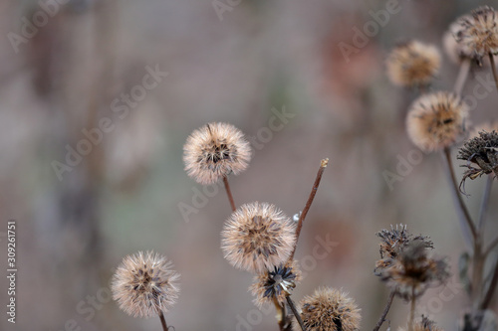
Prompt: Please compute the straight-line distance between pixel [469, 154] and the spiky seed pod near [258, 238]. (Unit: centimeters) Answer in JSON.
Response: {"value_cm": 6.5}

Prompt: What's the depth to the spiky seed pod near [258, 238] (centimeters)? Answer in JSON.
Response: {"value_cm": 17.5}

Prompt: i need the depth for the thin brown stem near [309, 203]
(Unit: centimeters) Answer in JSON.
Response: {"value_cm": 17.5}

